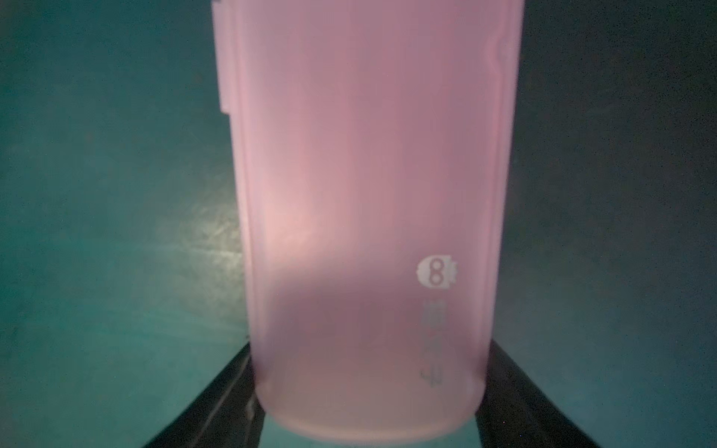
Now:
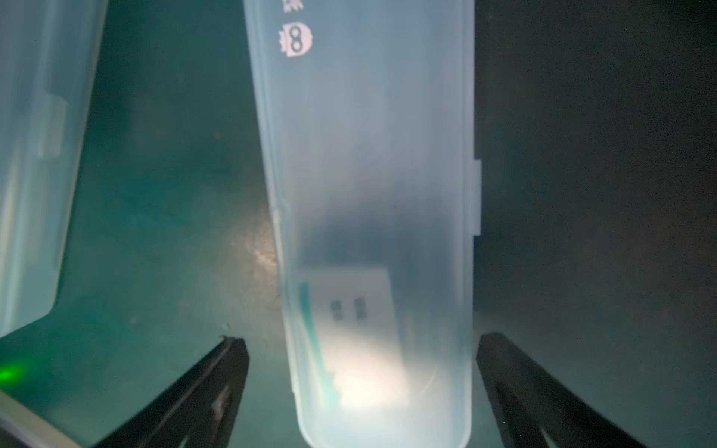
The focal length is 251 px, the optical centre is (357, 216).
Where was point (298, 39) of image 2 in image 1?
moved
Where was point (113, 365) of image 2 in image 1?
out of view
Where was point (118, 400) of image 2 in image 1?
out of view
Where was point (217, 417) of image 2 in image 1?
on the gripper
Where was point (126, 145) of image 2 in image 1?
out of view
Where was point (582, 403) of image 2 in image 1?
on the gripper
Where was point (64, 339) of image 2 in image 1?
out of view
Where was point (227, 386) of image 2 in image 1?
on the gripper
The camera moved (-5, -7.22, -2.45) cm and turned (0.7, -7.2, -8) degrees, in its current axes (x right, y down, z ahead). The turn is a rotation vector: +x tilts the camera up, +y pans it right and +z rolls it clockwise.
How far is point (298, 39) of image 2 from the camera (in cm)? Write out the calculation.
In image 1: it moved, so can't triangulate
Estimated depth ≈ 9.2 cm
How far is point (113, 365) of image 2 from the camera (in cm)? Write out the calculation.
In image 1: out of view, so can't triangulate
Estimated depth ≈ 13.9 cm
